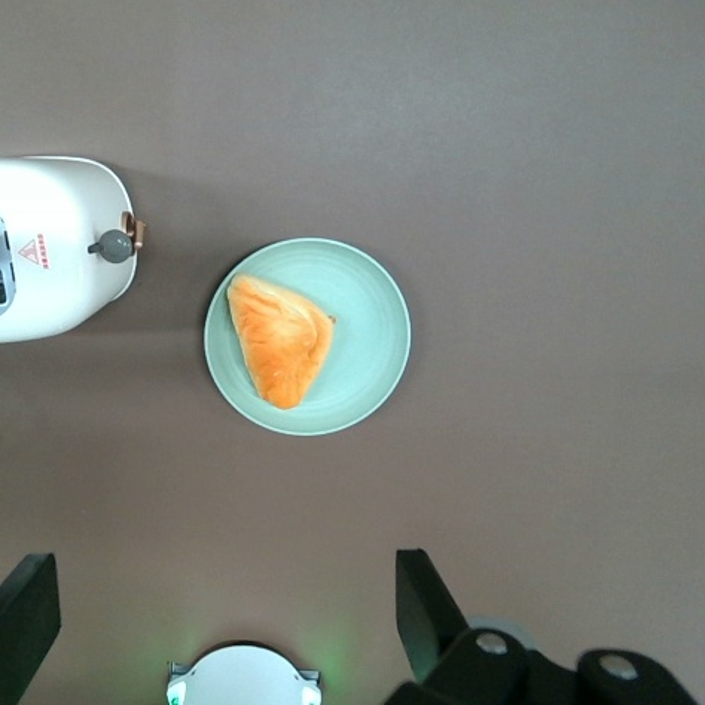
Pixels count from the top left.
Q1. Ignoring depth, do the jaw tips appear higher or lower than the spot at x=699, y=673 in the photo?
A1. higher

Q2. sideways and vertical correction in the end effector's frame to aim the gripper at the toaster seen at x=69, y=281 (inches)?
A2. 5.2 to the left and 2.7 up

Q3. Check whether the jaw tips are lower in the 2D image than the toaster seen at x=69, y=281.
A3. yes

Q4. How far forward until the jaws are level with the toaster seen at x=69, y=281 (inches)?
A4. 10.2

